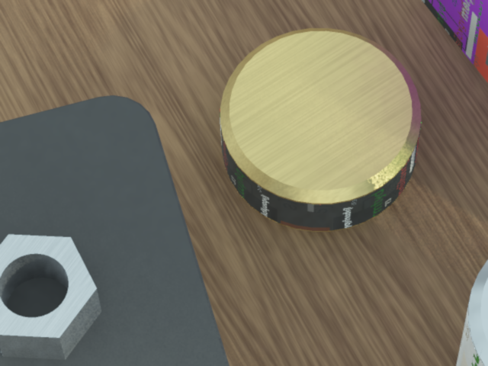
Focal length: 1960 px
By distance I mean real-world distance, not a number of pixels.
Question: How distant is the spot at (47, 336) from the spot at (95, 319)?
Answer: About 1.1 inches.

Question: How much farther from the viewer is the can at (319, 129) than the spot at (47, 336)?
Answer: About 5.6 inches.

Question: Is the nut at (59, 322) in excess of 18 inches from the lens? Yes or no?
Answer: Yes.

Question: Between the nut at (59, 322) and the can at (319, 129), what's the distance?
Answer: About 7.3 inches.

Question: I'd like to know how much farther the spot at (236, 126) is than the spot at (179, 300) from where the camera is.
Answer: About 4.6 inches.

